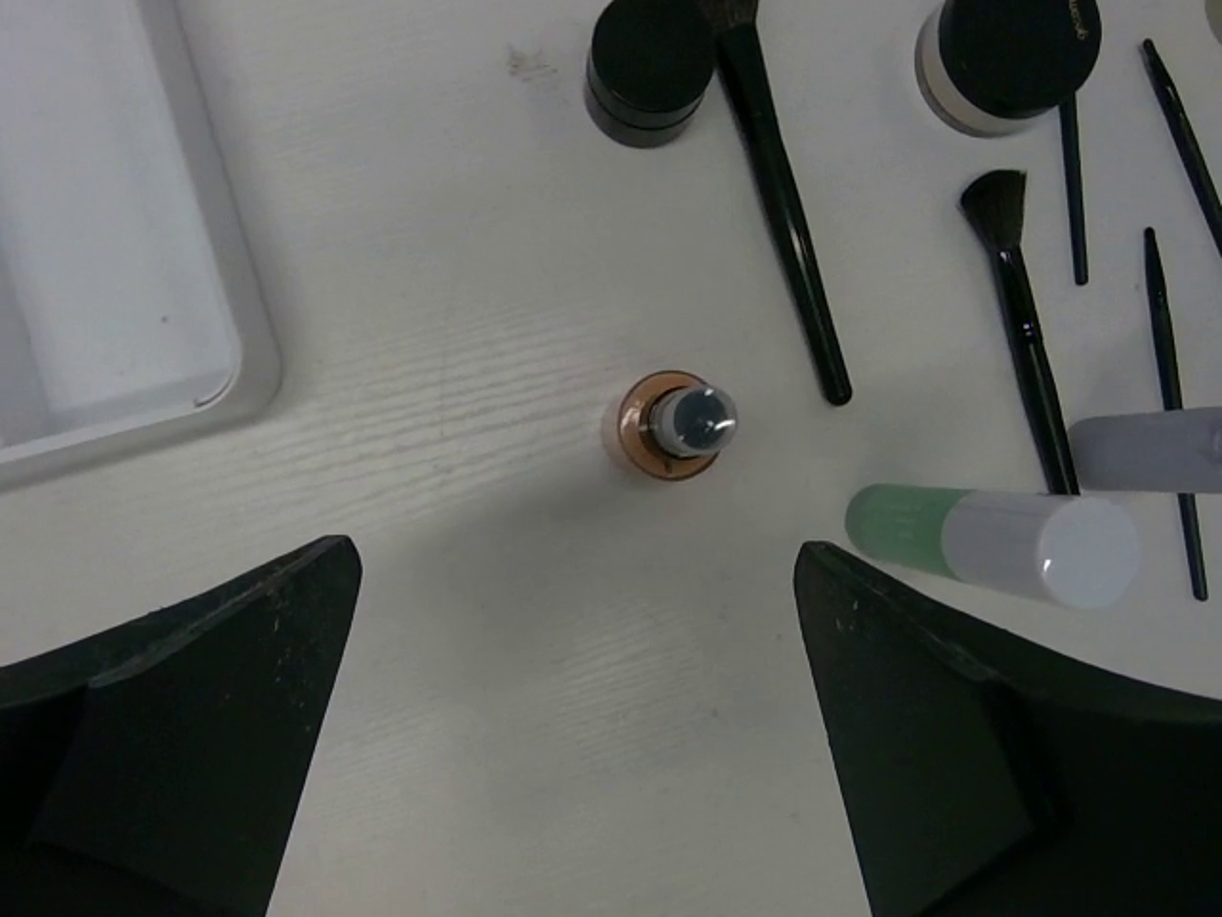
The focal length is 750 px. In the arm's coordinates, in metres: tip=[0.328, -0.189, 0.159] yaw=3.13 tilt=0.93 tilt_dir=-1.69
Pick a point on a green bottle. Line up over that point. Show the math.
Green bottle: pixel (955, 533)
Going straight down, the gripper lands at: (538, 529)
Error right in the picture ≈ 0.121 m
Error up in the picture ≈ 0.001 m
Picture right, in the arm's axes = (cos(yaw), sin(yaw)) = (cos(3.13), sin(3.13)) = (-1.000, 0.012)
Picture up, in the arm's axes = (-sin(yaw), cos(yaw)) = (-0.012, -1.000)
Move = error right * picture right + error up * picture up = 0.121 * (-1.000, 0.012) + 0.001 * (-0.012, -1.000) = (-0.121, 0.000) m
Target = tip + move = (0.328, -0.189) + (-0.121, 0.000) = (0.207, -0.189) m
Length of the move = sqrt((-0.121)^2 + 0.000^2) = 0.121 m
Lined up before the move (within 0.02 m)? 0.121 >= 0.02, so no
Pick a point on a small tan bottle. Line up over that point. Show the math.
Small tan bottle: pixel (674, 425)
Going straight down, the gripper lands at: (538, 529)
Error right in the picture ≈ 0.032 m
Error up in the picture ≈ 0.031 m
Picture right, in the arm's axes = (cos(yaw), sin(yaw)) = (cos(3.13), sin(3.13)) = (-1.000, 0.012)
Picture up, in the arm's axes = (-sin(yaw), cos(yaw)) = (-0.012, -1.000)
Move = error right * picture right + error up * picture up = 0.032 * (-1.000, 0.012) + 0.031 * (-0.012, -1.000) = (-0.032, -0.031) m
Target = tip + move = (0.328, -0.189) + (-0.032, -0.031) = (0.296, -0.220) m
Length of the move = sqrt((-0.032)^2 + (-0.031)^2) = 0.045 m
Lined up before the move (within 0.02 m)? 0.045 >= 0.02, so no
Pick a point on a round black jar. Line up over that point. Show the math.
Round black jar: pixel (650, 73)
Going straight down, the gripper lands at: (538, 529)
Error right in the picture ≈ 0.035 m
Error up in the picture ≈ 0.161 m
Picture right, in the arm's axes = (cos(yaw), sin(yaw)) = (cos(3.13), sin(3.13)) = (-1.000, 0.012)
Picture up, in the arm's axes = (-sin(yaw), cos(yaw)) = (-0.012, -1.000)
Move = error right * picture right + error up * picture up = 0.035 * (-1.000, 0.012) + 0.161 * (-0.012, -1.000) = (-0.037, -0.161) m
Target = tip + move = (0.328, -0.189) + (-0.037, -0.161) = (0.291, -0.350) m
Length of the move = sqrt((-0.037)^2 + (-0.161)^2) = 0.165 m
Lined up before the move (within 0.02 m)? 0.165 >= 0.02, so no
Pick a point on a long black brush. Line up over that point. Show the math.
Long black brush: pixel (783, 211)
Going straight down, the gripper lands at: (538, 529)
Error right in the picture ≈ 0.093 m
Error up in the picture ≈ 0.123 m
Picture right, in the arm's axes = (cos(yaw), sin(yaw)) = (cos(3.13), sin(3.13)) = (-1.000, 0.012)
Picture up, in the arm's axes = (-sin(yaw), cos(yaw)) = (-0.012, -1.000)
Move = error right * picture right + error up * picture up = 0.093 * (-1.000, 0.012) + 0.123 * (-0.012, -1.000) = (-0.094, -0.122) m
Target = tip + move = (0.328, -0.189) + (-0.094, -0.122) = (0.234, -0.311) m
Length of the move = sqrt((-0.094)^2 + (-0.122)^2) = 0.154 m
Lined up before the move (within 0.02 m)? 0.154 >= 0.02, so no
